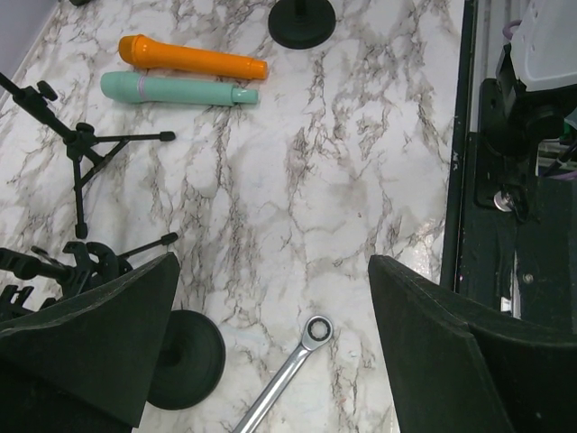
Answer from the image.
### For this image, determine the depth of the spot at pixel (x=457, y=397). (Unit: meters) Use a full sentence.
The camera is separated from the spot at pixel (x=457, y=397) by 0.074 m.

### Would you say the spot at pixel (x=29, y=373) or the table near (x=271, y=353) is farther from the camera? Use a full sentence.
When the spot at pixel (x=29, y=373) and the table near (x=271, y=353) are compared by camera distance, the farther is the table near (x=271, y=353).

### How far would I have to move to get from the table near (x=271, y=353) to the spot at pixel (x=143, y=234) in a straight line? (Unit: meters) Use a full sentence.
The 3D distance between the table near (x=271, y=353) and the spot at pixel (x=143, y=234) comes to 0.231 m.

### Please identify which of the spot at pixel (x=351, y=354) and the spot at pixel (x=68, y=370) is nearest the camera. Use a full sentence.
For the spot at pixel (x=351, y=354) versus the spot at pixel (x=68, y=370), closer to the camera is the spot at pixel (x=68, y=370).

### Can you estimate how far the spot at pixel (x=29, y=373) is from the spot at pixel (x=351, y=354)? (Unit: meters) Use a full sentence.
Measured point to point, the spot at pixel (x=351, y=354) and the spot at pixel (x=29, y=373) are 0.379 m apart.

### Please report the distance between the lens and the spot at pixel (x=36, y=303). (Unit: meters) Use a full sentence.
In camera coordinates, the spot at pixel (x=36, y=303) has a depth of 0.456 m.

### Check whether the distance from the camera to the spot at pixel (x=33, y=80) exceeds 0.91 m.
no

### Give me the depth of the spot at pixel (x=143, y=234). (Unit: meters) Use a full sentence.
The spot at pixel (x=143, y=234) appears at a camera distance of 0.475 m.

